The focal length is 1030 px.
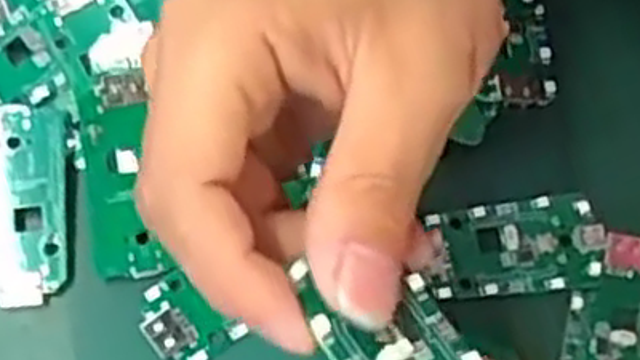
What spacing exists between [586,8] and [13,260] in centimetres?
21.1

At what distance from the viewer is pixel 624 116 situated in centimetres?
36.0

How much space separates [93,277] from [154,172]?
0.132 m

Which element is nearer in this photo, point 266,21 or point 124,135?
point 266,21

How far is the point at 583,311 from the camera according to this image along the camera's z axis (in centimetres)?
33.6

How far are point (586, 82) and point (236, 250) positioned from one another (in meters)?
0.195

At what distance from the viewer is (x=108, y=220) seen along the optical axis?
12.97 inches

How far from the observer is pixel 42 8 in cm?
34.2

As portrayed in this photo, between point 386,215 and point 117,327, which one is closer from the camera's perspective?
point 386,215

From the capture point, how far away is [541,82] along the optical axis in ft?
1.120

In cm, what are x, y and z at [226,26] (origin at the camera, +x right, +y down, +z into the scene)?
(-1.9, -3.2, 21.4)

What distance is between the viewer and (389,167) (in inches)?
8.73

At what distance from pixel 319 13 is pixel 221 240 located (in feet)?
0.173

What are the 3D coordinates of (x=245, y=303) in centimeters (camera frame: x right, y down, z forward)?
(-1.5, 2.5, 21.0)

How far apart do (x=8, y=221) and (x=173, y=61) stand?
0.140 m

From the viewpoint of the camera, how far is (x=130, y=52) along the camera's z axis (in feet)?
1.085

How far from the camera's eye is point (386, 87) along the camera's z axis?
224 millimetres

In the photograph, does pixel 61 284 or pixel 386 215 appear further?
pixel 61 284

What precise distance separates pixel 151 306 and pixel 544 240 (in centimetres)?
13.1

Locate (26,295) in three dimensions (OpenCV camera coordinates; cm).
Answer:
(-9.2, 3.6, 32.7)

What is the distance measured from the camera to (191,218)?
8.13 inches
